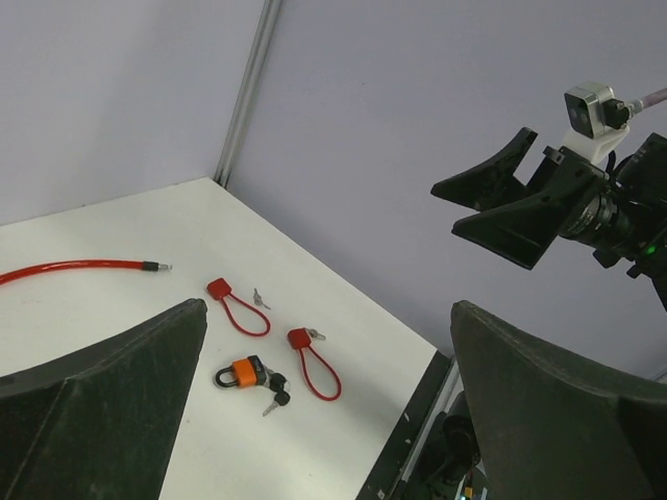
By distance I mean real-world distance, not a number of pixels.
Q: Pixel (112, 217) and pixel (175, 73): distance?
A: 30 centimetres
Q: Is pixel (25, 91) farther from the camera than pixel (175, 73)? Return a boolean.
A: false
Q: Pixel (112, 217) is how far from the camera?
A: 78 centimetres
Q: how far between pixel (25, 91) and pixel (124, 404)
A: 67 centimetres
Q: I'd like the distance from the camera to pixel (124, 404).
A: 9 centimetres
Q: quick q: pixel (128, 104) farther from cam than pixel (295, 181)? Return a boolean.
A: false
Q: So is pixel (534, 279) further from the camera than 200 centimetres, would you say? Return a boolean.
A: false
